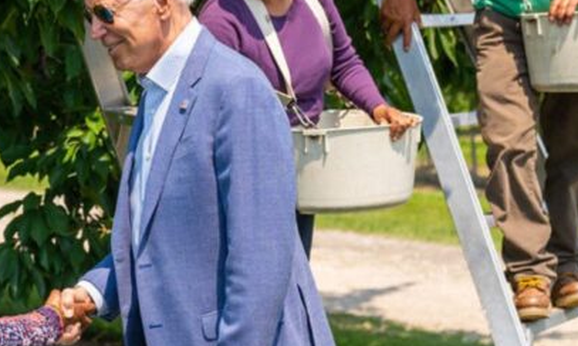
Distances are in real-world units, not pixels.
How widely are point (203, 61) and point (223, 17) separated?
888 millimetres

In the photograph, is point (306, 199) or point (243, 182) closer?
point (243, 182)

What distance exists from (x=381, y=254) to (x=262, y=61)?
1021 centimetres

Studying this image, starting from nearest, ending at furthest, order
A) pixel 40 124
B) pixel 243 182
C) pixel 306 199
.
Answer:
pixel 243 182, pixel 306 199, pixel 40 124

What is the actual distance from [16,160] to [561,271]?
2.05m

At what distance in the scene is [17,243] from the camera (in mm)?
5656

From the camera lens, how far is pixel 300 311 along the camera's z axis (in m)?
3.63

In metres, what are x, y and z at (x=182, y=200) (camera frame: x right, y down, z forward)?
(-0.24, 0.06, 3.47)

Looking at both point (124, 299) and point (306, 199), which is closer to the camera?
point (124, 299)

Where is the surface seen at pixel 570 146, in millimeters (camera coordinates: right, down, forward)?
(942, -91, 5293)

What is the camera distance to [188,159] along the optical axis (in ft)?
11.3

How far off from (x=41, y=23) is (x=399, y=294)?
7642 millimetres

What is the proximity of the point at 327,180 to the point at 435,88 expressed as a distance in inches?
28.9

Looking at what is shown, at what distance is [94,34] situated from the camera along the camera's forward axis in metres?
3.52

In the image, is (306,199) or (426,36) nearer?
(306,199)

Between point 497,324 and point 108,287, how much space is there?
1488 millimetres

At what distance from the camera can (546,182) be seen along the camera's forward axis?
5398 millimetres

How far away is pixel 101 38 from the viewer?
3.52 m

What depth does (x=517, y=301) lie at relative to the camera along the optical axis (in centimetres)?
504

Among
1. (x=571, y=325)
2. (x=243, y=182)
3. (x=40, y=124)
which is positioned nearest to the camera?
(x=243, y=182)

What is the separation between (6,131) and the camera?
19.1ft

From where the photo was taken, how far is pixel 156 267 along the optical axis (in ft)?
11.6

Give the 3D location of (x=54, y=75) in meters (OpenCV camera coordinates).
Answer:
(-0.92, -0.38, 5.94)
